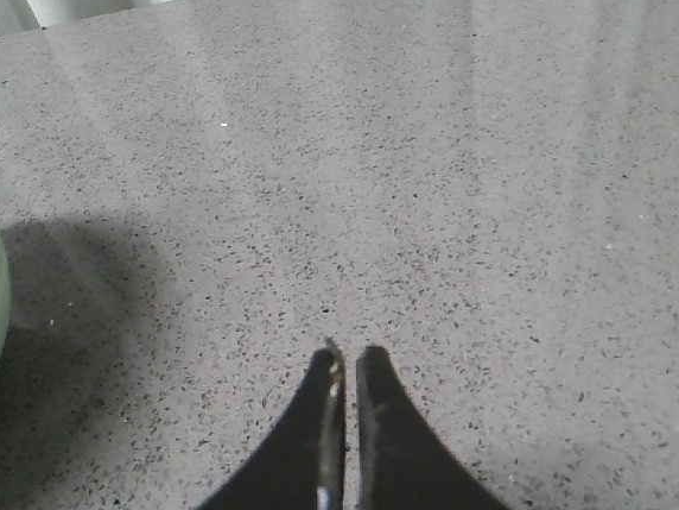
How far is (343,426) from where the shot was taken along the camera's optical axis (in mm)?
92

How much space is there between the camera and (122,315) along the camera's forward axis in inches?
11.23

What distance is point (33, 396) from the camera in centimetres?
26.0

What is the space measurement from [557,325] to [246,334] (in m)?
0.134

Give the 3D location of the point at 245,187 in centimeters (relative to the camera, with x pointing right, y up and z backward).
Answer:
(-5.6, 4.0, -34.2)

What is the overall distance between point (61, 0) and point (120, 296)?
0.441 m

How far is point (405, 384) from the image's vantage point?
23.3cm

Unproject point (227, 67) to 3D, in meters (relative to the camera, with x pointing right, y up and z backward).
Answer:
(-0.089, 0.148, -0.456)

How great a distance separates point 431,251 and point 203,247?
0.395ft

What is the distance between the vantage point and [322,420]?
86 mm

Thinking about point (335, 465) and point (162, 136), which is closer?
point (335, 465)

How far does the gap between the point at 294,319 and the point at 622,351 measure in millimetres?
135

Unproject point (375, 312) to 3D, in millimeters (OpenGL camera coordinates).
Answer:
(16, -25, -261)

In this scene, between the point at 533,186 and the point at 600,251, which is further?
the point at 533,186

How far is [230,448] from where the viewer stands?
0.744 ft

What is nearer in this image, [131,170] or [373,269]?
[373,269]

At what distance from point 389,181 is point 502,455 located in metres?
0.163

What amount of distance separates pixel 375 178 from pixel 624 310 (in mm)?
146

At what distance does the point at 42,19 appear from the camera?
1.952 ft

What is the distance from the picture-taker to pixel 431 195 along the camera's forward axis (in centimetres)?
30.9

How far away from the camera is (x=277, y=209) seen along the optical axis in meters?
0.322

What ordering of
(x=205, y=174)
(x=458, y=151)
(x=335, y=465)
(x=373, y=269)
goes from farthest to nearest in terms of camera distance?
(x=205, y=174), (x=458, y=151), (x=373, y=269), (x=335, y=465)

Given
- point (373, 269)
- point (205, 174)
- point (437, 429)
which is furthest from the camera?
point (205, 174)
